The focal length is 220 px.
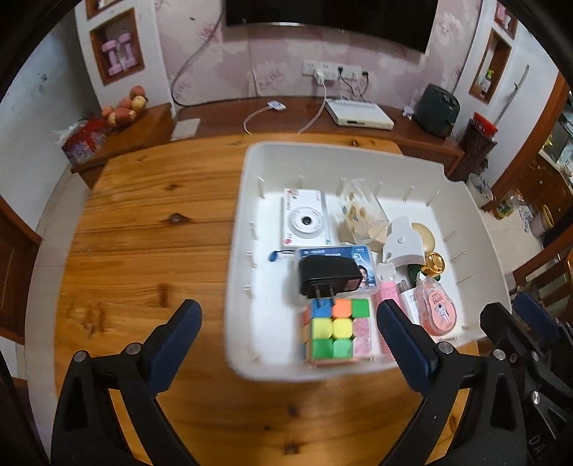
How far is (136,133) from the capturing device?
708 mm

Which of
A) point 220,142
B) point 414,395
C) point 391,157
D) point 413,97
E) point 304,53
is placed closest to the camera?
point 414,395

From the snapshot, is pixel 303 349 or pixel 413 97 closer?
pixel 303 349

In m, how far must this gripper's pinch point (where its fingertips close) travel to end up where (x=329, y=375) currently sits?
0.07

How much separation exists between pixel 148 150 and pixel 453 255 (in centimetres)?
59.2

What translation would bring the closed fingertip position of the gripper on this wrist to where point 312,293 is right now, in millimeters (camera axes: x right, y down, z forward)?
(23, 12, 60)

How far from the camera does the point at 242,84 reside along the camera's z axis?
0.96m

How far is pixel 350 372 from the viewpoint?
131mm

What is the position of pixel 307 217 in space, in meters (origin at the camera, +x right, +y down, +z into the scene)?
(0.025, -0.028, 0.267)

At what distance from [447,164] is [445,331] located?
136.8cm

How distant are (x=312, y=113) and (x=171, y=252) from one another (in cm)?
100.1

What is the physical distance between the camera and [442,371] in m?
0.05

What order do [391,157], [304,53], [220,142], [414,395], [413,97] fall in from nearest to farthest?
[414,395]
[391,157]
[220,142]
[304,53]
[413,97]

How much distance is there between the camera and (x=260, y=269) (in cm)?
25.5

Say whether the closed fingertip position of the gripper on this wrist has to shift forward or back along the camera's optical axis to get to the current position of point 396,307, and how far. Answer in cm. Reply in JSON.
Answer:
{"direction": "back", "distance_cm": 3.6}

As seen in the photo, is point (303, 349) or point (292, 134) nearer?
point (303, 349)

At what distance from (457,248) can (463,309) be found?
92 mm

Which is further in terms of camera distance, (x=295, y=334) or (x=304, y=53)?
(x=304, y=53)

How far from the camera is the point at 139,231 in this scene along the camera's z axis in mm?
273

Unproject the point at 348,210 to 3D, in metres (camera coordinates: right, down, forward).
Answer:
(0.071, -0.034, 0.244)

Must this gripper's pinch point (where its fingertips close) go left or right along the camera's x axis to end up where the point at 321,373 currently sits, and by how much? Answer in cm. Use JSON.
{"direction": "right", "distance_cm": 2.4}

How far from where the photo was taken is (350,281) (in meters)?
0.19

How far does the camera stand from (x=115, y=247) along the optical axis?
256 mm

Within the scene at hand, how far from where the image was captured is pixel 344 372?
130mm

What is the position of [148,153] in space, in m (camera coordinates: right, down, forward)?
(-0.284, -0.177, 0.361)

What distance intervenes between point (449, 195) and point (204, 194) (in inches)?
15.00

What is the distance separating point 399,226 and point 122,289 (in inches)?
15.01
